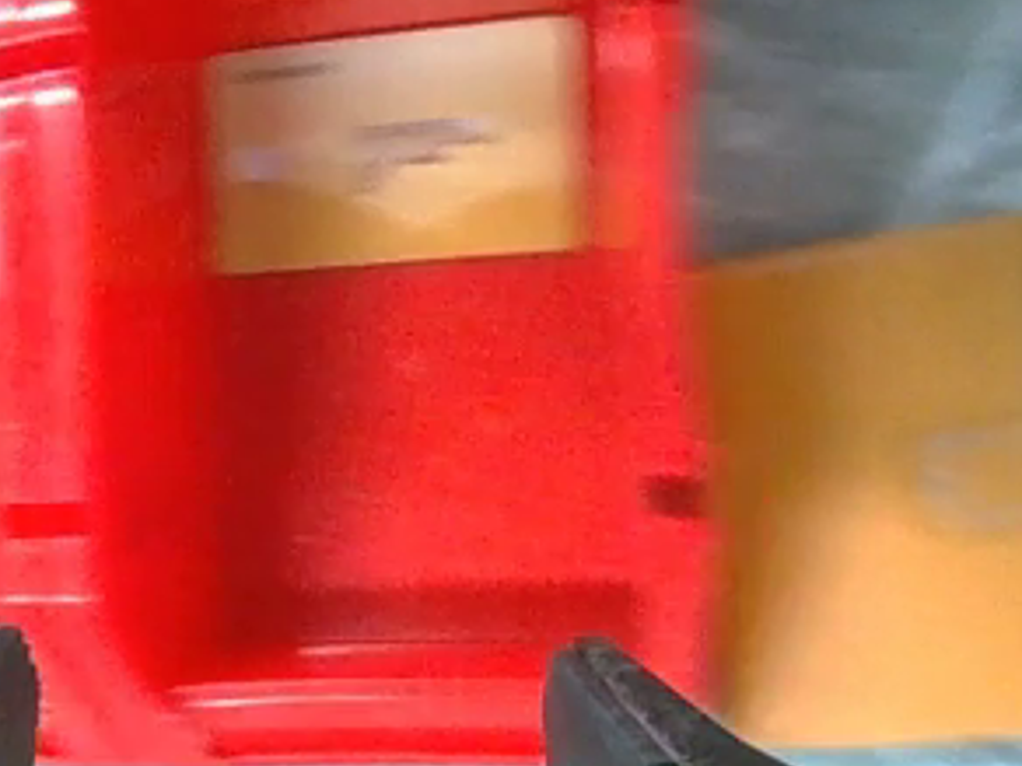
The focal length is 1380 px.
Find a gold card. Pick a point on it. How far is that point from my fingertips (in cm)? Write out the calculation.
Where the fingertips would meet: at (312, 649), depth: about 14.9 cm
Gold card: at (404, 145), depth: about 32.4 cm
Ahead = object depth - fingertip depth = 32.4 - 14.9 = 17.5 cm
Right of the fingertips: about 1.8 cm
Down from the fingertips: about -9.9 cm
Distance = sqrt(ahead^2 + right^2 + down^2) = sqrt(17.5^2 + 1.8^2 + (-9.9)^2) = 20.2 cm
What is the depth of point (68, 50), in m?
0.261
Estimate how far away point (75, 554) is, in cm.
25.8
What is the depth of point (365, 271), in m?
0.326
